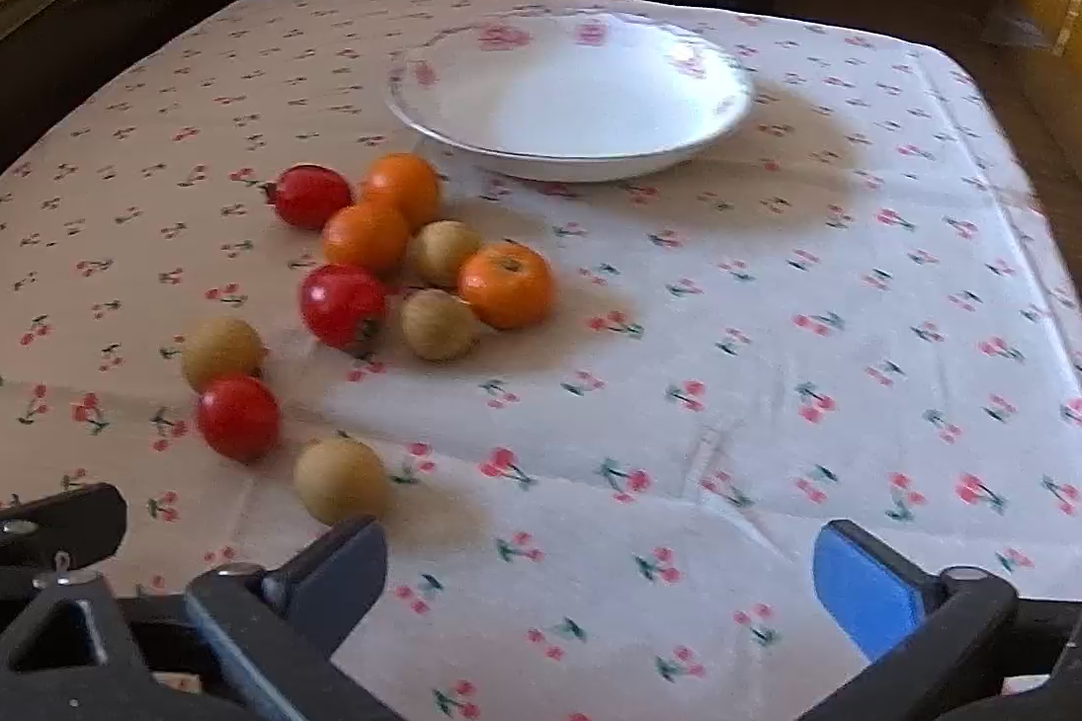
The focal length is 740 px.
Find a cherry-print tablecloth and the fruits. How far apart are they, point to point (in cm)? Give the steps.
Cherry-print tablecloth: pixel (790, 362), depth ≈ 26.3 cm
Fruits: pixel (339, 304), depth ≈ 24.3 cm
Difference in the image plane ≈ 16.1 cm
Depth difference = 26.3 - 24.3 = 2.0 cm
Straight-line distance = sqrt(difference in the image plane^2 + depth difference^2) = sqrt(16.1^2 + 2.0^2) = 16.2 cm
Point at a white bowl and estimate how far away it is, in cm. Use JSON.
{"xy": [573, 101], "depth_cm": 37.8}
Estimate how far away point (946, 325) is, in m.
0.279
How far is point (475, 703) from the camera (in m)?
0.177
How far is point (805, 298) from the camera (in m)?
0.288
